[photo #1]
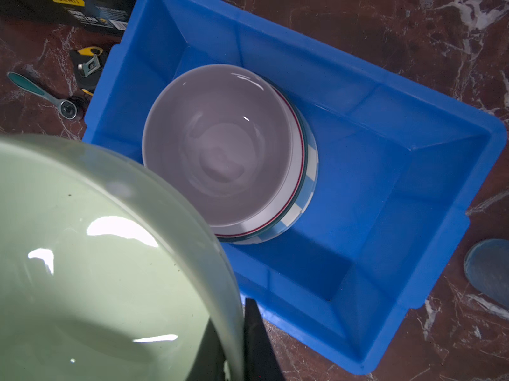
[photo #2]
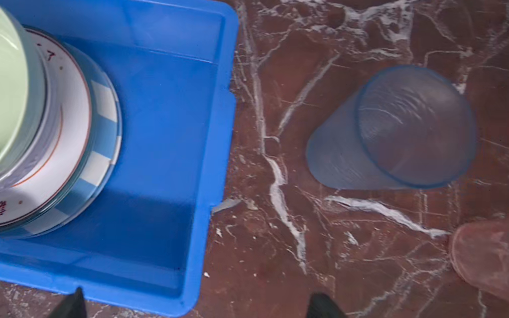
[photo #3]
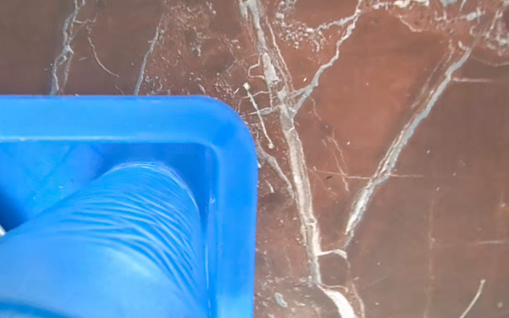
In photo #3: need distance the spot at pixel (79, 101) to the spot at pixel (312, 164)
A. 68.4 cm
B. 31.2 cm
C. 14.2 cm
C
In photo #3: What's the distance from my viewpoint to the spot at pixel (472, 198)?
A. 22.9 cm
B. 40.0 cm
A
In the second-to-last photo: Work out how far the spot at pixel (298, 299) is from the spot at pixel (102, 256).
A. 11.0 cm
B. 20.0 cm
B
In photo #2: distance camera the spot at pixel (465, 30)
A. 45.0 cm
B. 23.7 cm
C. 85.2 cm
A
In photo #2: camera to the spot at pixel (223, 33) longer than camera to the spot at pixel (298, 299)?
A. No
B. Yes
A
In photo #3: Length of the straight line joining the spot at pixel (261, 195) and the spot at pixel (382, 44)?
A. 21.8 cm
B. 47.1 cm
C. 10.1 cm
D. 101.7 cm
C
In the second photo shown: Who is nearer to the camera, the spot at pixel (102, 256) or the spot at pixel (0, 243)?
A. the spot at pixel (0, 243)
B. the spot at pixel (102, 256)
A
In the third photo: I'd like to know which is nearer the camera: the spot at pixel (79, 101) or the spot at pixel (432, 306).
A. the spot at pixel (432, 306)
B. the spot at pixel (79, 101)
B
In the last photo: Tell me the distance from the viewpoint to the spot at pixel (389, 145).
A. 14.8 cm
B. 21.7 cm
B
